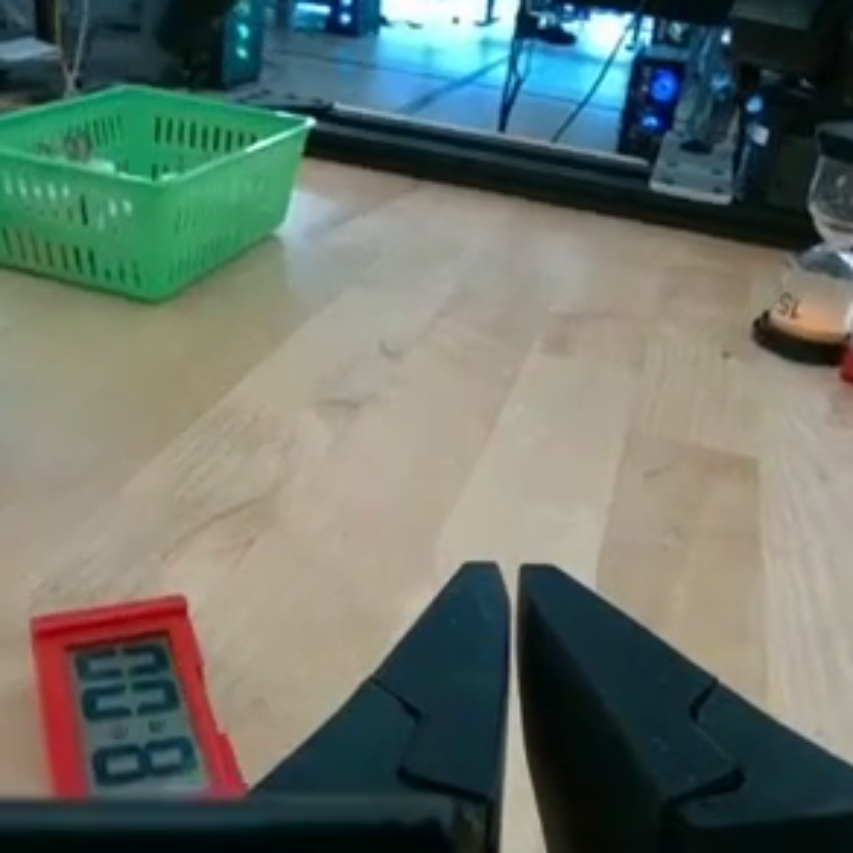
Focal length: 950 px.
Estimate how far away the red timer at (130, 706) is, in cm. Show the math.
Real size ≈ 3.2 cm
Edge pixels: (45, 720), (206, 695)
Apparent size = √((206 - 45)² + (720 - 695)²) = 163 px
Distance from the camera = focal length · real size / apparent size = 950 · 3.2 / 163 = 18.7 cm
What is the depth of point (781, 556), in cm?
28.9
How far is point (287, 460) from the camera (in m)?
0.307
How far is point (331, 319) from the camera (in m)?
0.408
